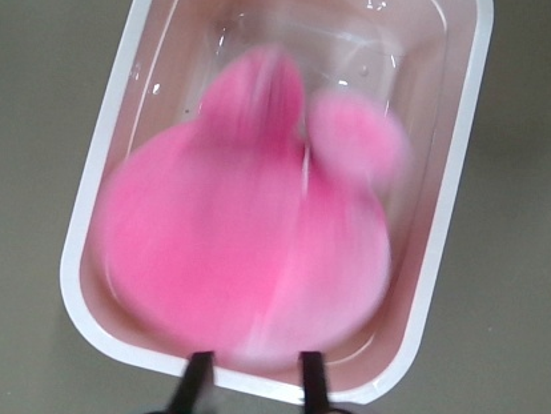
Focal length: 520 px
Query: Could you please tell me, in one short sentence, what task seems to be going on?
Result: A gripper seems to be picking up a soft pink object from a container or placing it there.
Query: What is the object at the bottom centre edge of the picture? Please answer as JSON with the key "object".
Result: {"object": "two dark gripper fingers"}
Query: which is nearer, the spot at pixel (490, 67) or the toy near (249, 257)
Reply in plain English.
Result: The toy near (249, 257) is nearer.
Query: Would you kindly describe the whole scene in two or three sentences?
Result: A blurry, bright pink, soft-looking object with two rounded lobes at its top lies in a pale pink container with a white rim. The container rests on a plain grey surface. Two dark gripper fingertips reach in from the bottom edge of the view.
